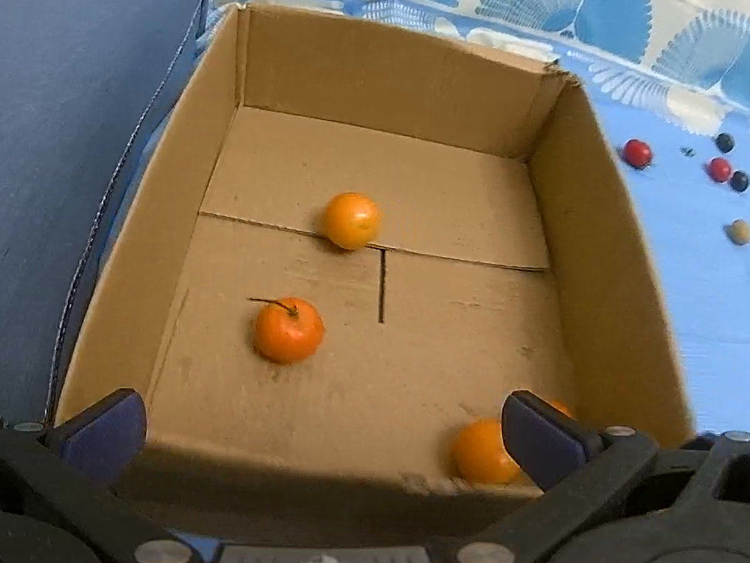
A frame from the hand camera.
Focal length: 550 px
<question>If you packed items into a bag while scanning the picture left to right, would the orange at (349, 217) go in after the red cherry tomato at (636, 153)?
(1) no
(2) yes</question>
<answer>(1)</answer>
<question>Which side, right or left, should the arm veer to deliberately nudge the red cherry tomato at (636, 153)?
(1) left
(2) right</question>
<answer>(2)</answer>
